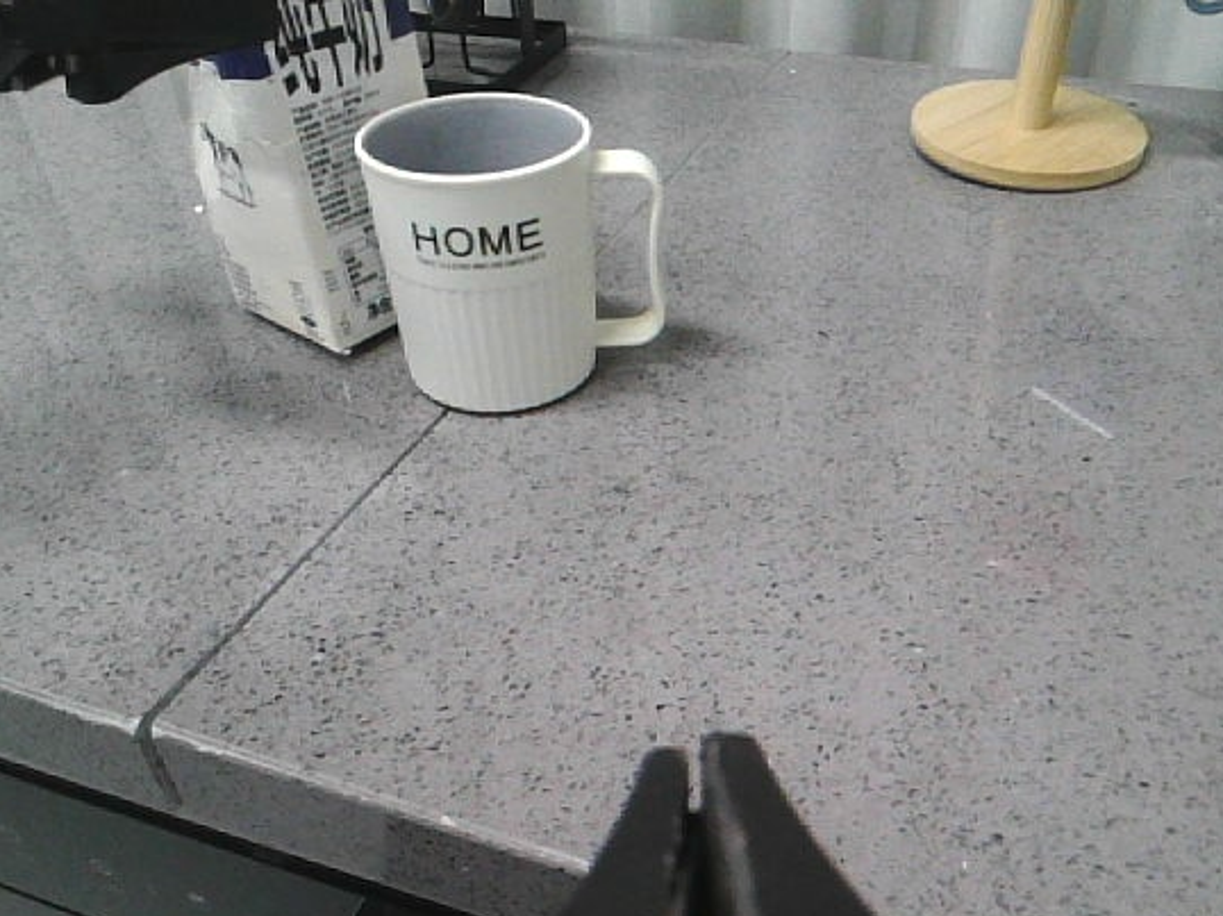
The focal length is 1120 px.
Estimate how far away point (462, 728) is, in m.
0.314
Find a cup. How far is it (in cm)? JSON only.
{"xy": [478, 180], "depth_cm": 36.8}
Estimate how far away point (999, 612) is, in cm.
34.6
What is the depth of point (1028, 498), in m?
0.388
